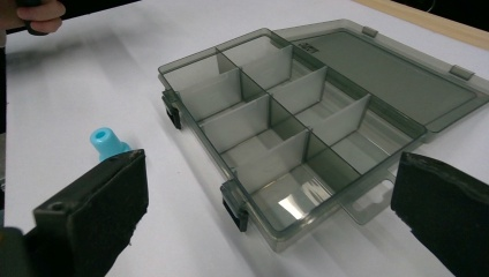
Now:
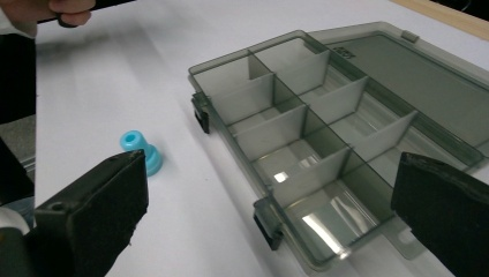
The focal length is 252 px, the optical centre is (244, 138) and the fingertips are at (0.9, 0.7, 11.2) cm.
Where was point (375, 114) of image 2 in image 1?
[337, 102]
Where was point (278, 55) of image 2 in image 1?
[246, 53]
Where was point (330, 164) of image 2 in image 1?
[292, 146]
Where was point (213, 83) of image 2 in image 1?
[184, 81]
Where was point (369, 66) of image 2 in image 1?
[331, 59]
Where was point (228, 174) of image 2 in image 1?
[200, 166]
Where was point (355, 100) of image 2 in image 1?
[318, 90]
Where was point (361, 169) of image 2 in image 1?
[325, 152]
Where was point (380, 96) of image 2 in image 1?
[340, 85]
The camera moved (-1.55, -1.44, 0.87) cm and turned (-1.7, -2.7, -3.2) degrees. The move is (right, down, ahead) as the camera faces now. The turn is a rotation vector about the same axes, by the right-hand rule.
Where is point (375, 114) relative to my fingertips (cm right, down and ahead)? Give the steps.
Same point in image 1: (337, 102)
Lens distortion: small
Without the rotation = (337, 102) rotated by (1.7, 2.7, 3.2) degrees = (353, 99)
Shift in x = 353 - 375 = -22 px
Pixels from centre = 353 - 244 = 109 px
Depth = (focal length * move right - pixels from centre * move ahead) / shift = (252 * (-1.55) - 109 * 0.87) / (-22) = (-390.6 - 94.83) / (-22) = -485.43 / (-22) = 22.1 cm
Right of the camera = (x - centre x) * depth / focal length = (375 - 244) * 22.1 / 252 = 11.5 cm
Down from the camera = (y - centre y) * depth / focal length = (114 - 138) * 22.1 / 252 = -2.1 cm
Offset = (right, down, depth) - fingertips = (11.5, -2.1, 22.1) - (0.9, 0.7, 11.2) = (10.6, -2.8, 10.9) cm
Would closing now pinch that exact spot? no
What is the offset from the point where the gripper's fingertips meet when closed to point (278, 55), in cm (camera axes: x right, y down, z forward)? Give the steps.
Same point in image 1: (246, 53)
Lens distortion: small
Without the rotation = (246, 53) rotated by (1.7, 2.7, 3.2) degrees = (263, 45)
Shift in x = 263 - 278 = -15 px
Pixels from centre = 263 - 244 = 19 px
Depth = (focal length * move right - pixels from centre * move ahead) / shift = (252 * (-1.55) - 19 * 0.87) / (-15) = (-390.6 - 16.53) / (-15) = -407.13 / (-15) = 27.1 cm
Right of the camera = (x - centre x) * depth / focal length = (278 - 244) * 27.1 / 252 = 3.7 cm
Down from the camera = (y - centre y) * depth / focal length = (55 - 138) * 27.1 / 252 = -8.9 cm
Offset = (right, down, depth) - fingertips = (3.7, -8.9, 27.1) - (0.9, 0.7, 11.2) = (2.8, -9.6, 15.9) cm
Would closing now pinch that exact spot? no
